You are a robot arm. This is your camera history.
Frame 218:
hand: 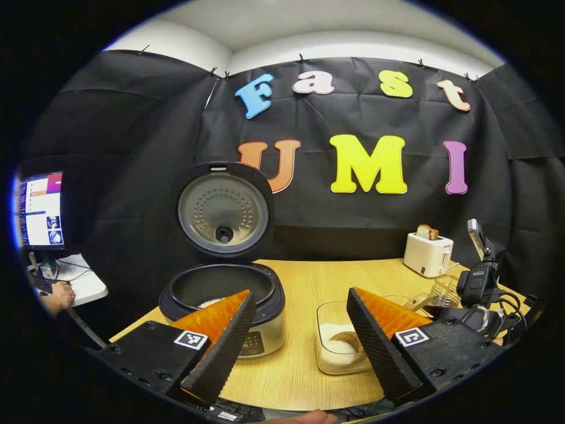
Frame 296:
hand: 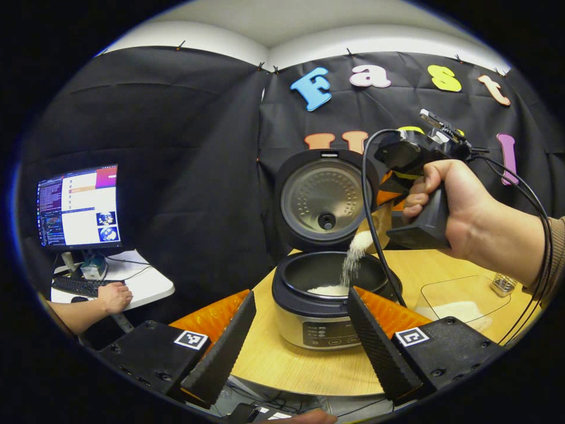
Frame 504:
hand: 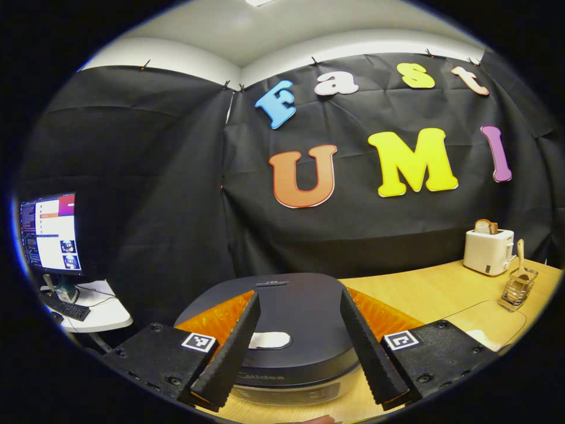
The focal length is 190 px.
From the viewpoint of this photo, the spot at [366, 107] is 611 millimetres away.
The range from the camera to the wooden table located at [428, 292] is 357 millimetres.
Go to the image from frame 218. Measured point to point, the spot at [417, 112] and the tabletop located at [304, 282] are 944 millimetres apart.
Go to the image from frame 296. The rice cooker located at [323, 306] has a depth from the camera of 209 millimetres.
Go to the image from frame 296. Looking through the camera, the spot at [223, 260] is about 863 millimetres away.
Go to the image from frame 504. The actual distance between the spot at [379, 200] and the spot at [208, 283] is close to 828 millimetres.
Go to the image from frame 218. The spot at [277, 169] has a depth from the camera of 799 millimetres.
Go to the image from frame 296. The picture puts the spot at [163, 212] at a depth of 692 millimetres.
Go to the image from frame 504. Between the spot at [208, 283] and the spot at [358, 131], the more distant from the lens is the spot at [208, 283].
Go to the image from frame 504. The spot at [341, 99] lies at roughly 665 millimetres from the camera.
